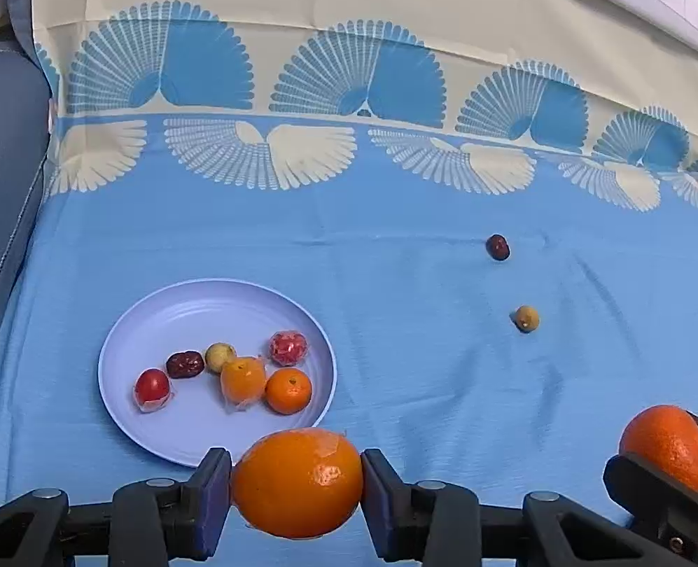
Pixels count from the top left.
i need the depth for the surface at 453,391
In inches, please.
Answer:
around 18.2 inches
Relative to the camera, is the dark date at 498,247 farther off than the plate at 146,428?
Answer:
yes
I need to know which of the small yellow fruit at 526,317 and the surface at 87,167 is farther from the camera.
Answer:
the surface at 87,167
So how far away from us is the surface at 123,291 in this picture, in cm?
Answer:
around 48.7 centimeters
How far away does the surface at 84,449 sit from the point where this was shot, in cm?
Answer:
around 35.3 centimeters
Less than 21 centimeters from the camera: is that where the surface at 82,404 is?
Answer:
no
